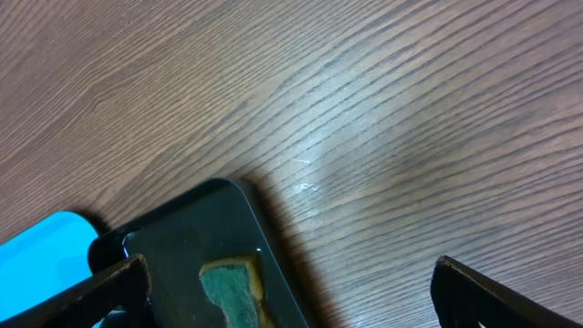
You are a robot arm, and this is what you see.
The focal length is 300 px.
<question>How far back from the lens is the sponge seen at x=231, y=292 (cm)?</question>
<answer>26.6 centimeters</answer>
<question>which one closer to camera, the black tray seen at x=182, y=238 or the turquoise tray seen at x=46, y=246?</question>
<answer>the black tray</answer>
<question>hey which is further back, the spot at x=167, y=83 or the spot at x=515, y=102</question>
<answer>the spot at x=167, y=83</answer>
<question>The black tray seen at x=182, y=238 to the sponge seen at x=231, y=292, how far (cm)?</question>
<answer>7.7 centimeters</answer>
<question>Need depth of the spot at x=454, y=194 from the camera. Measure in cm.</question>
<answer>23.5 centimeters</answer>
<question>Find the distance between the turquoise tray seen at x=46, y=246 and the spot at x=167, y=83. Measure in cm.</question>
<answer>26.1 centimeters</answer>
<question>Which of the spot at x=268, y=22 and the spot at x=54, y=110 is at the front, depth-wise?</question>
<answer>the spot at x=268, y=22</answer>
<question>What's the length of the vector from the spot at x=454, y=194 to the spot at x=54, y=110 (cm)?</question>
<answer>42.2 centimeters</answer>
